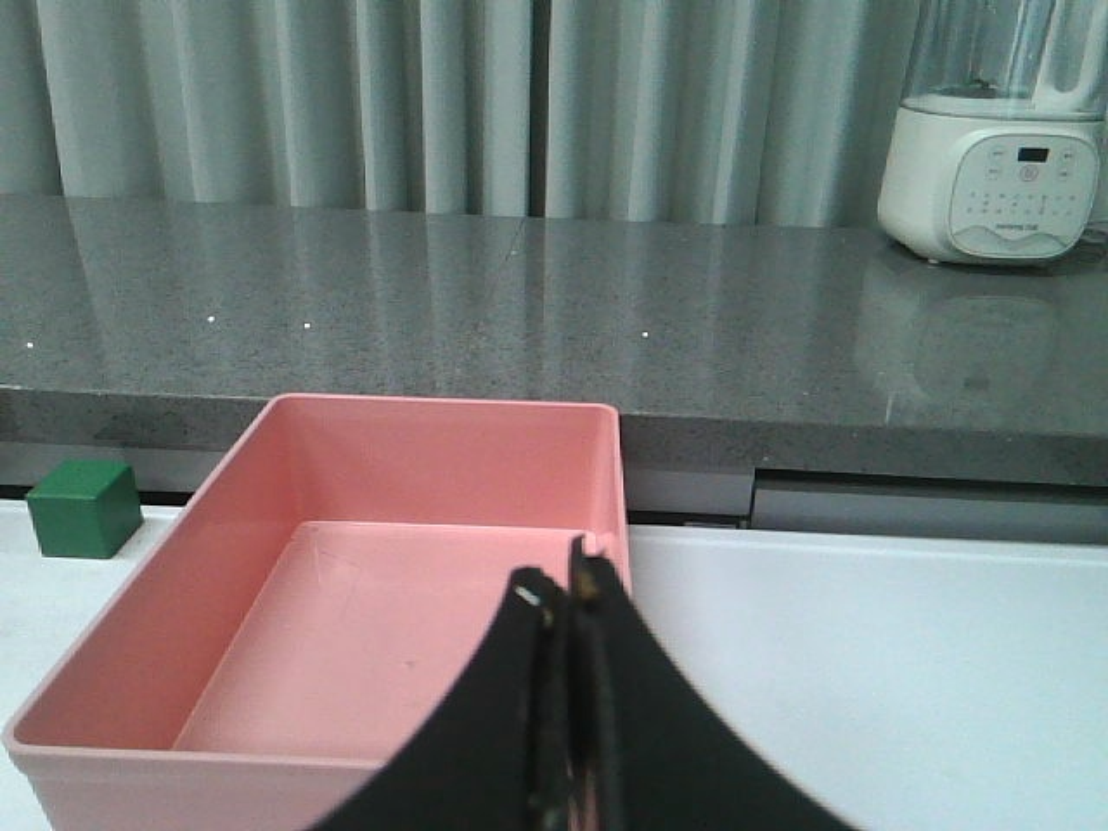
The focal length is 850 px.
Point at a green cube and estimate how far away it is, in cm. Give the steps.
Location: (85, 506)
Endpoints: (84, 459), (84, 558)
Apparent size = 558 − 459 = 99 px
Physical size ≈ 6.9 cm
Depth = focal length × physical size ÷ apparent size = 850 × 6.9 ÷ 99 = 59.2 cm
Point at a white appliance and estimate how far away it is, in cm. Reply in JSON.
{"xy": [1003, 146], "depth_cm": 90.2}
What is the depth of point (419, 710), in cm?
46.3
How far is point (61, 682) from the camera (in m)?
0.347
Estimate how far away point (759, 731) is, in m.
0.463
